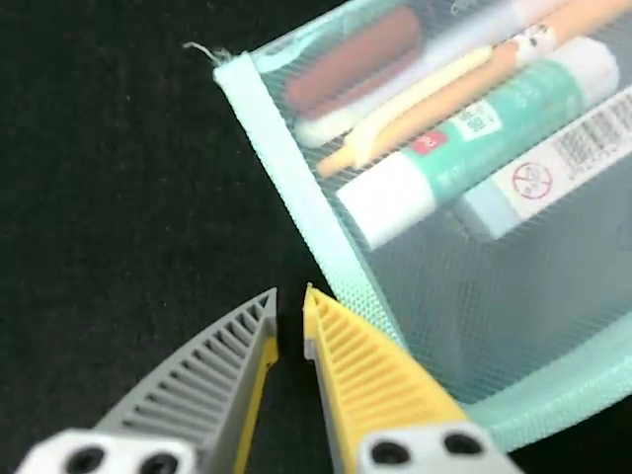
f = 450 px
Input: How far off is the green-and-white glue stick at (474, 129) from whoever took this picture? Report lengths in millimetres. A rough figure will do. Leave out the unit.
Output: 128
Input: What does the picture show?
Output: A gripper with one grey and one yellow finger is at the edge of a mesh pouch holding pens, a glue stick and other stationery on a dark surface.
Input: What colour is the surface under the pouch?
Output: The surface is black.
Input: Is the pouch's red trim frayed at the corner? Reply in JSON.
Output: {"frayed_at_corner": true, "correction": "The trim is light teal, not red."}
